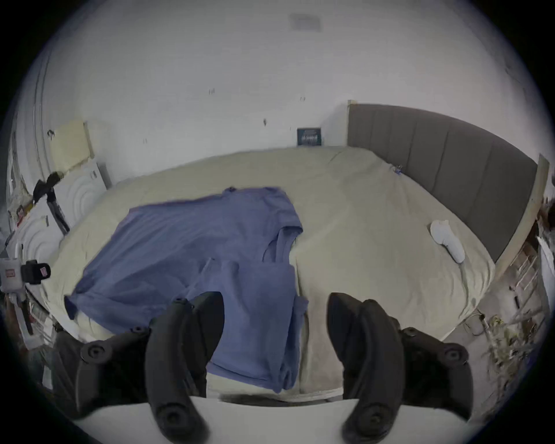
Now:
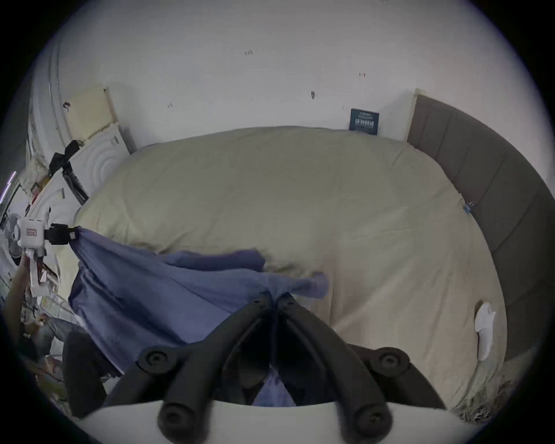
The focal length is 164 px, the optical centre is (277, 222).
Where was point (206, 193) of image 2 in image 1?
[190, 197]
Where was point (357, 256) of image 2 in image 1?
[306, 208]
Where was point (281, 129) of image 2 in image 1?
[241, 153]
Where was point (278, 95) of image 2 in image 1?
[236, 126]
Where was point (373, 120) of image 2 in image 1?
[316, 134]
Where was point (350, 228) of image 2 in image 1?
[299, 196]
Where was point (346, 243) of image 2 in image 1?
[297, 203]
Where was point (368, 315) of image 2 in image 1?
[325, 237]
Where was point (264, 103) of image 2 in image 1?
[225, 134]
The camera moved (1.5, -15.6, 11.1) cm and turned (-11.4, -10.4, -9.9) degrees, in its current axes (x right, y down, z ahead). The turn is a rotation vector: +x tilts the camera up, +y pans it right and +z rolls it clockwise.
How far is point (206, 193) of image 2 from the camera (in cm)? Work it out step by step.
In image 1: (190, 197)
Lens distortion: too large to triangulate
Depth by eye ≈ 43.0 cm
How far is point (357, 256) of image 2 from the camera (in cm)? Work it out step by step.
In image 1: (306, 208)
Lens distortion: too large to triangulate
Depth by eye ≈ 27.2 cm
